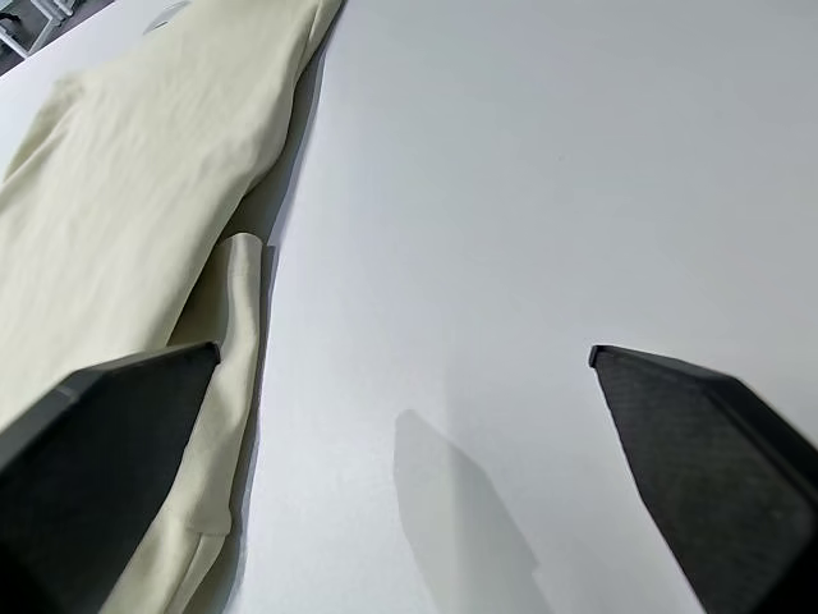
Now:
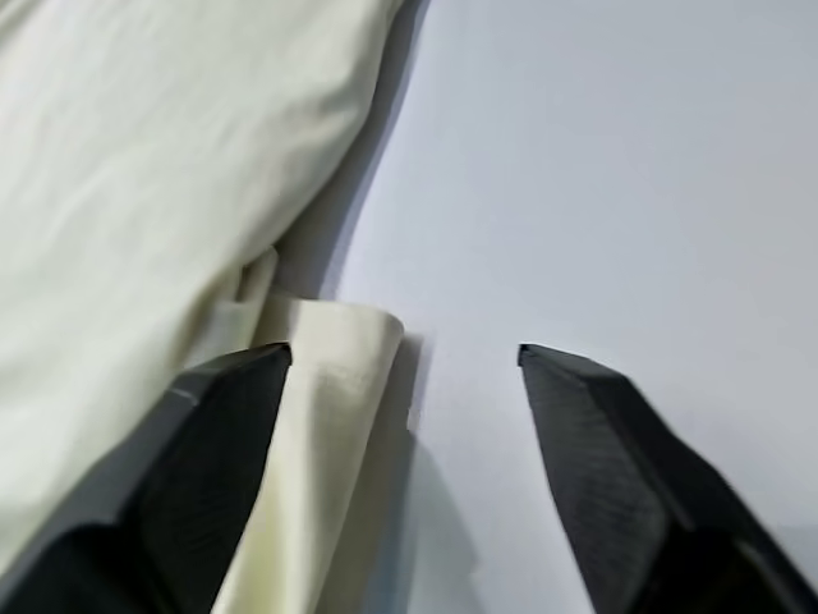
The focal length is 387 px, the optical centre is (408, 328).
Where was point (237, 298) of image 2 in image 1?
moved
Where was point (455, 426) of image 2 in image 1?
[411, 272]
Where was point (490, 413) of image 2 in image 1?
[430, 256]
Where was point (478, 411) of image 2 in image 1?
[423, 258]
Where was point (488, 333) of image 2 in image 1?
[417, 216]
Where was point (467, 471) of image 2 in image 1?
[425, 291]
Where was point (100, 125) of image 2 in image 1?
[122, 210]
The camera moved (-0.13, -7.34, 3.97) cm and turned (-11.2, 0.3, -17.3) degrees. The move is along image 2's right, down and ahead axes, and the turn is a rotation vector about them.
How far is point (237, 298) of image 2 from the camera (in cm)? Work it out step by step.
In image 1: it moved, so can't triangulate
Depth by eye ~ 12.1 cm
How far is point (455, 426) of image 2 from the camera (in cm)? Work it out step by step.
In image 1: (411, 272)
Lens distortion: small
Without the rotation = (411, 272) rotated by (11.2, -0.3, 17.3) degrees = (438, 196)
Disparity in y = 196 - 426 = -230 px
Pixels from centre = 196 - 328 = -132 px
Depth = (focal length * move down - pixels from centre * move ahead) / disparity = (387 * (-7.34) - (-132) * 3.97) / (-230) = (-2840.58 - (-524.04)) / (-230) = -2316.54 / (-230) = 10.1 cm
